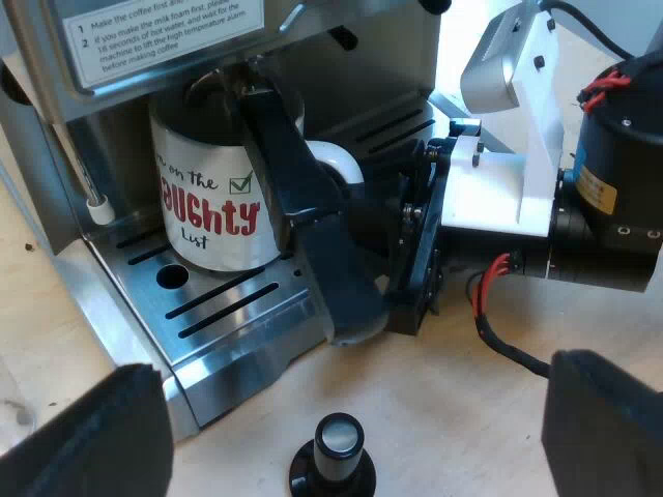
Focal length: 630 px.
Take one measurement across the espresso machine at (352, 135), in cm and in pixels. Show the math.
Real size ≈ 30.7 cm
Edge pixels: (39, 237), (553, 71)
Size in pixels = √((553 - 39)² + (237 - 71)²) = 540 px
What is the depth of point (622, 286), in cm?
32.6
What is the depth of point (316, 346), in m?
0.418
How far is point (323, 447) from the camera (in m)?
0.308
